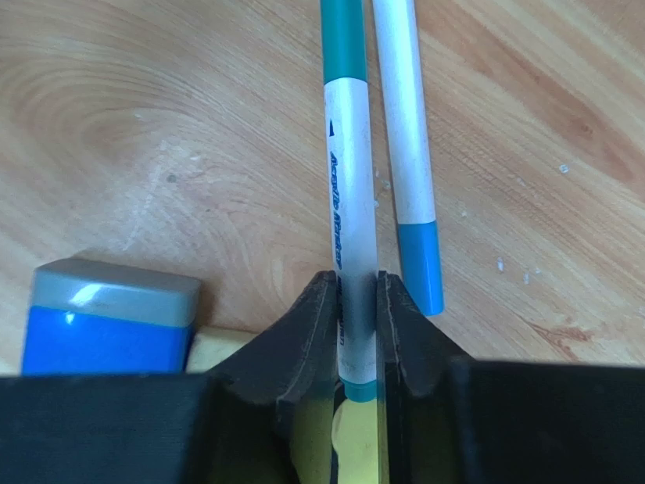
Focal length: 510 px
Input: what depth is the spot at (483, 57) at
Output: Approx. 0.164m.
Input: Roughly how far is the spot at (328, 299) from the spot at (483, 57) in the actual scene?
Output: Approx. 0.101m.
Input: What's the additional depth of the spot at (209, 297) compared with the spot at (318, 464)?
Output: Approx. 0.074m.
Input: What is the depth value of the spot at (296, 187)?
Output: Approx. 0.164m.
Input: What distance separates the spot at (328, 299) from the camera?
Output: Approx. 0.123m.
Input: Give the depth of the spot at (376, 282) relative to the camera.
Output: Approx. 0.136m.
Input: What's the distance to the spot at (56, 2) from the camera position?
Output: Approx. 0.155m.
